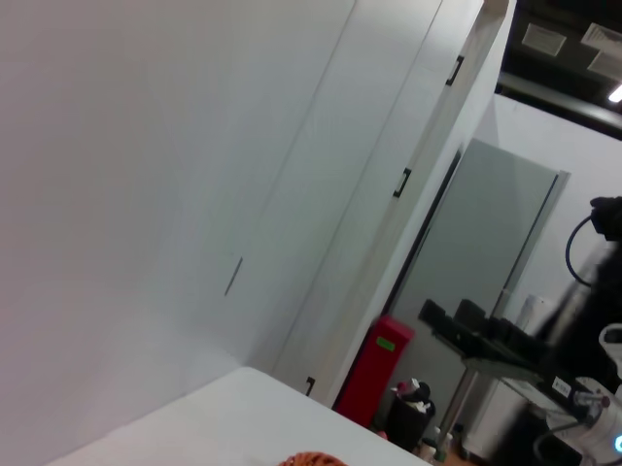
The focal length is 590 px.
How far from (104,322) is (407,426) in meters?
3.132

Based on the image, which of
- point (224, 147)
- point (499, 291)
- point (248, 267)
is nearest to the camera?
point (224, 147)

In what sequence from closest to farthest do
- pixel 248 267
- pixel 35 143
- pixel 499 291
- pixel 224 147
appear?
pixel 35 143
pixel 224 147
pixel 248 267
pixel 499 291

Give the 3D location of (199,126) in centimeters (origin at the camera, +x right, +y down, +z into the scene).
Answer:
(-7.5, -7.8, 42.4)

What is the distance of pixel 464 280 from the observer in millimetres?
3504

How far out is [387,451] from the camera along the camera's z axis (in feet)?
2.549

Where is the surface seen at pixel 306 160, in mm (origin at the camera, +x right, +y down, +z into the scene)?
(2, -88, 692)

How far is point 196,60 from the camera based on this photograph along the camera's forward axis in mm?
382

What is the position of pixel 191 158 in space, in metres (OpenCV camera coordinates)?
(-0.082, -0.056, 0.434)

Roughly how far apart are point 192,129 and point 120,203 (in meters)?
0.079

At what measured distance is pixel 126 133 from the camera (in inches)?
13.61

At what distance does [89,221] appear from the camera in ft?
1.150

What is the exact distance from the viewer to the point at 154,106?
35.9cm

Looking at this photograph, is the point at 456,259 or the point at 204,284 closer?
the point at 204,284

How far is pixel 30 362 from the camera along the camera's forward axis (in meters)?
0.366

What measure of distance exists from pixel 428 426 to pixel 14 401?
3359 millimetres

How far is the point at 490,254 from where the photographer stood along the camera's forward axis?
3.469m

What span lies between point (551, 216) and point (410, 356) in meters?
1.171

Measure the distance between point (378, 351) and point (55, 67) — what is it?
3.258 metres

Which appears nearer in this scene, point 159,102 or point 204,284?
point 159,102

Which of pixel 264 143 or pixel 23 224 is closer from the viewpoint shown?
pixel 23 224

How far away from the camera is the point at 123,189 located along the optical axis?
369 millimetres

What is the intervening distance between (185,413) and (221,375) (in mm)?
122
